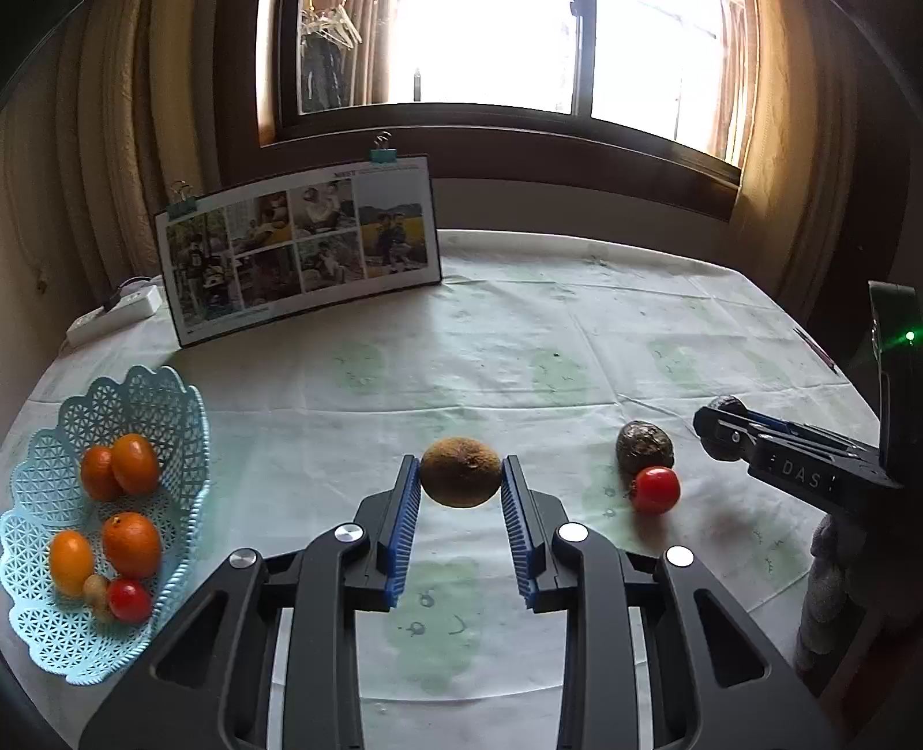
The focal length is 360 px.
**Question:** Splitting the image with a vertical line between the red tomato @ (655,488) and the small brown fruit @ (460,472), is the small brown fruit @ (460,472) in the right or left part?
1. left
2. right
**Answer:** 1

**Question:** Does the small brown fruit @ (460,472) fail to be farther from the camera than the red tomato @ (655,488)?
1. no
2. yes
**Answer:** 2

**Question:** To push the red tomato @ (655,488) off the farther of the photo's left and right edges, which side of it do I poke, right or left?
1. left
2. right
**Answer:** 2

